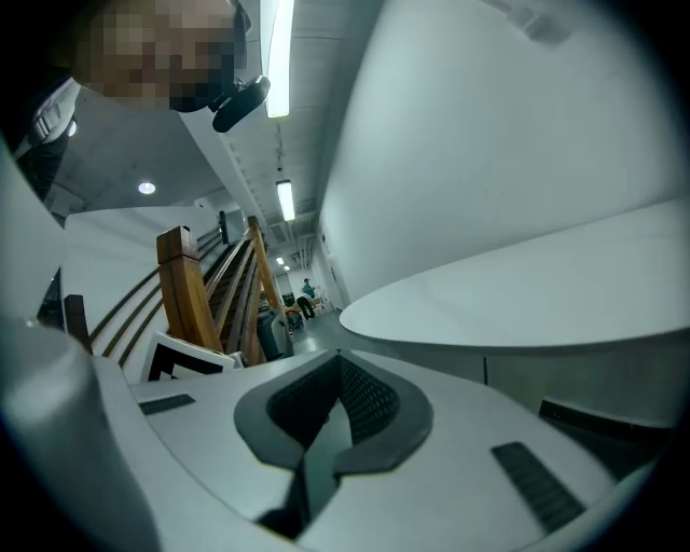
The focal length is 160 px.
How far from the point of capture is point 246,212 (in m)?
2.565

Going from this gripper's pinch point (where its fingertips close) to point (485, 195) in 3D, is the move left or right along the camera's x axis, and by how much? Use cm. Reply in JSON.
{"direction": "right", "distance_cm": 54.4}

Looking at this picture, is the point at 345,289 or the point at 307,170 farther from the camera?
the point at 345,289

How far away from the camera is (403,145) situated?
0.761 m

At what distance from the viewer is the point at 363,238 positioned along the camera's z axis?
1.664m

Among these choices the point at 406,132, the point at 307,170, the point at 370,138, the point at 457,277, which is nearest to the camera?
the point at 457,277

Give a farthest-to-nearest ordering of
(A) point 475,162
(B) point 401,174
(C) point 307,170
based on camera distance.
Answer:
(C) point 307,170
(B) point 401,174
(A) point 475,162

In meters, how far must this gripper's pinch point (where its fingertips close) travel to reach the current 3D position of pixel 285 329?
2.454

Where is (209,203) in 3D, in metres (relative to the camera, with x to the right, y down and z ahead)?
(-4.994, -2.573, 4.693)

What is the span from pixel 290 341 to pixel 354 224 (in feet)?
6.279

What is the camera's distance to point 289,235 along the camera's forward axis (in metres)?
4.049

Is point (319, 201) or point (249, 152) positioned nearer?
point (249, 152)

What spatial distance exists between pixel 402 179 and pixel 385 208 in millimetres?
294

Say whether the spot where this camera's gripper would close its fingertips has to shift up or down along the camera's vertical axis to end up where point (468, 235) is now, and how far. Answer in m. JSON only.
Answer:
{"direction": "up", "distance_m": 0.220}

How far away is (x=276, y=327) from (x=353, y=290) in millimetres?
1258

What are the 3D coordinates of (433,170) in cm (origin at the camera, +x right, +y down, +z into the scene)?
(42.7, -49.8, 66.2)

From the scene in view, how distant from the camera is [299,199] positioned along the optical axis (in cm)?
309.0

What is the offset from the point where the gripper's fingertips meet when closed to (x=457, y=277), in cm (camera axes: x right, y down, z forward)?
(27.0, -4.3, 23.5)

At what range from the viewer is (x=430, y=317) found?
19.5cm

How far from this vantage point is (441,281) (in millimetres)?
363

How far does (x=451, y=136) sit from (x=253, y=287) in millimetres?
2424

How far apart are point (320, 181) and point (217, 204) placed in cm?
520.9

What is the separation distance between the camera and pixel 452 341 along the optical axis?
0.125m

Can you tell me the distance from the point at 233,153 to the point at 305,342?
9.732 feet

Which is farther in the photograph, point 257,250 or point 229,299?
point 257,250

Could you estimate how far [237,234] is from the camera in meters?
5.548

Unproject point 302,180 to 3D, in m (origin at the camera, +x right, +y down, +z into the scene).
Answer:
(-0.747, -1.592, 2.535)
